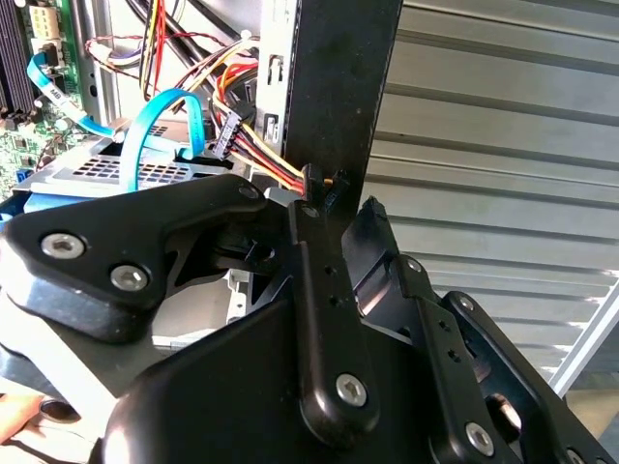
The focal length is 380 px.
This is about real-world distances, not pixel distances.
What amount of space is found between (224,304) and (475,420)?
0.211 metres

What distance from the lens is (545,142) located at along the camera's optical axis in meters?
0.344

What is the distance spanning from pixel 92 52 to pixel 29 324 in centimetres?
27.4

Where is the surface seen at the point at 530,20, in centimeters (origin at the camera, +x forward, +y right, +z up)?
(29.3, 17.2, 16.2)

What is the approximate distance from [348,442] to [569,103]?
0.373 meters

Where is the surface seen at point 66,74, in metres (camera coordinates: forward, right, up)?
(0.277, -0.177, 0.114)

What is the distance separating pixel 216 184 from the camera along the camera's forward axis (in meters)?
0.114

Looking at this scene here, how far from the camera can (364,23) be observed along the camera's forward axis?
13.3 cm

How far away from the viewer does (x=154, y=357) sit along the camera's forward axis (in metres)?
0.069

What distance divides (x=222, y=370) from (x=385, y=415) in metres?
0.032

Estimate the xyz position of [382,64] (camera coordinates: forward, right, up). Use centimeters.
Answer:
(14.0, 2.7, 6.1)

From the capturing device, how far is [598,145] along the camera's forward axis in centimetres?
34.8

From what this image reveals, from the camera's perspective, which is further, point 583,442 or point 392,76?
point 392,76

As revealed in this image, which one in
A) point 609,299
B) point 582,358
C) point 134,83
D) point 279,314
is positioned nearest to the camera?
point 279,314

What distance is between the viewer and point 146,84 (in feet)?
0.757

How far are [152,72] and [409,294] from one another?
0.677 feet

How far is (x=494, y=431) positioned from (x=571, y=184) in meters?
0.376

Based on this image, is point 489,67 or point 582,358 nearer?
point 489,67

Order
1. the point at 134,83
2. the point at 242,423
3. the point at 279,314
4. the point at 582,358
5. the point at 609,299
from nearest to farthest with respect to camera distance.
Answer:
1. the point at 242,423
2. the point at 279,314
3. the point at 134,83
4. the point at 609,299
5. the point at 582,358

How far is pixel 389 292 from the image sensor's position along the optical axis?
121mm

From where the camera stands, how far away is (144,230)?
0.083 metres

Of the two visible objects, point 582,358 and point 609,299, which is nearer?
point 609,299

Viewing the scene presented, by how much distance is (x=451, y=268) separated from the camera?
411 millimetres
